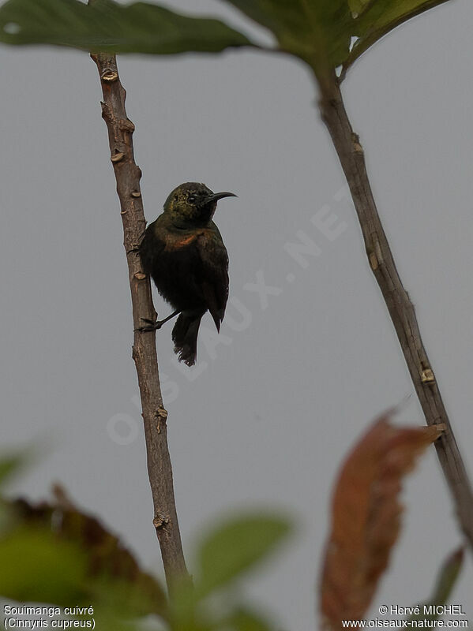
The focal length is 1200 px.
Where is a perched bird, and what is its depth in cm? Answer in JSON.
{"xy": [187, 263], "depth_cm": 60.5}
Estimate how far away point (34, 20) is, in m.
0.277
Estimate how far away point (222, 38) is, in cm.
27.5
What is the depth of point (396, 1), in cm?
28.6
